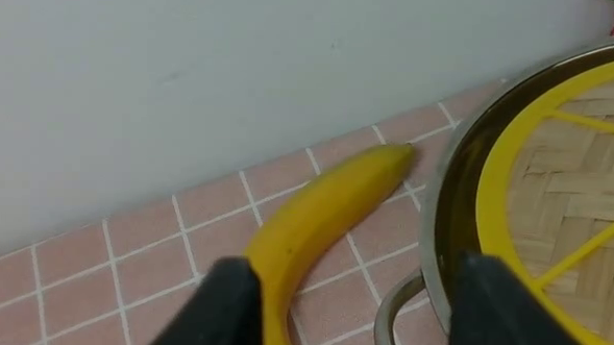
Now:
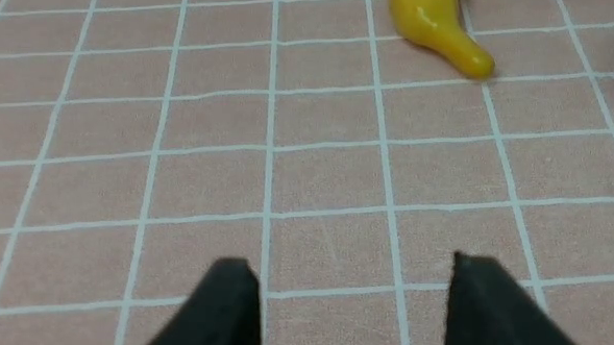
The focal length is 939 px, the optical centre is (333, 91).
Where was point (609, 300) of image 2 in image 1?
out of view
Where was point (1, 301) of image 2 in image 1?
out of view
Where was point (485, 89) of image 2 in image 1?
out of view
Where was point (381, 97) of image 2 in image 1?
out of view
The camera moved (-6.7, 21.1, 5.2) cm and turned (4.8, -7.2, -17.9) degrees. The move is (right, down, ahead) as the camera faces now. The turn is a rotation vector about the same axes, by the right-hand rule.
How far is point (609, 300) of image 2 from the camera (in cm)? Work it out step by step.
Same point in image 1: out of view, so can't triangulate
Depth: about 31.8 cm
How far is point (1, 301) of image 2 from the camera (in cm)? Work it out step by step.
Same point in image 1: out of view, so can't triangulate
Depth: about 32.2 cm
